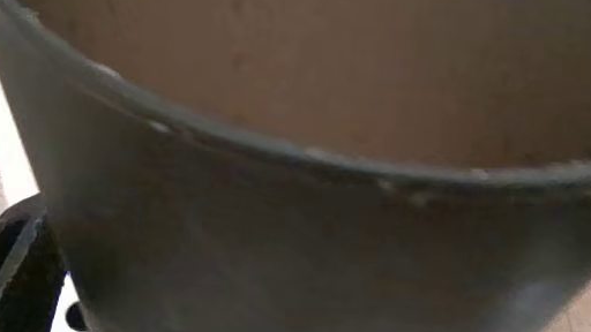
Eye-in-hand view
<question>Tell me which of pixel (261,47) and pixel (157,331) is more distant from the lens.</question>
<answer>Pixel (261,47)</answer>
<question>distance from camera to pixel (149,232)?</question>
<answer>Approx. 62 mm</answer>
<question>how far away is pixel (226,274) from the camera in this shot</question>
<answer>Approx. 61 mm</answer>
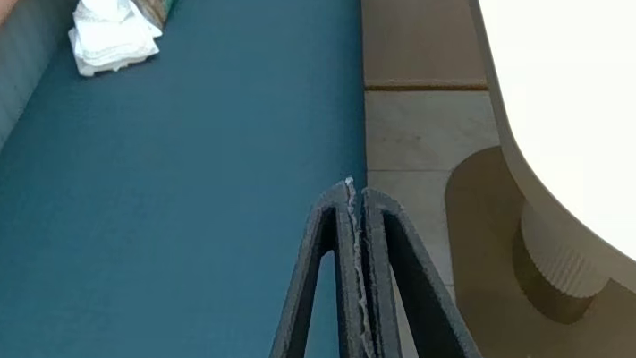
<question>Tell me which of pixel (479,234) and pixel (155,150) is more distant from the lens.</question>
<answer>Pixel (479,234)</answer>
<question>distance from camera to pixel (402,42)?</question>
<answer>Approx. 1485 mm</answer>
<question>how far away is pixel (133,256) from the camera in this shot</question>
<answer>Approx. 632 mm</answer>
